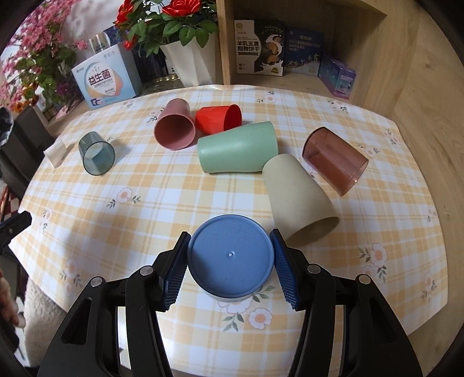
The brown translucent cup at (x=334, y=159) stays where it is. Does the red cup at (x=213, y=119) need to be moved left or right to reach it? right
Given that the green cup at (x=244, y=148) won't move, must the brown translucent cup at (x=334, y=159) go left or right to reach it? left
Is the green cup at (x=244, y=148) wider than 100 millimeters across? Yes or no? No.
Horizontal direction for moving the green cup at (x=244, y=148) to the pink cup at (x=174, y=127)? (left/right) left
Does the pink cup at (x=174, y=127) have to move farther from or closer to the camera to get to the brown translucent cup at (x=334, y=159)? closer
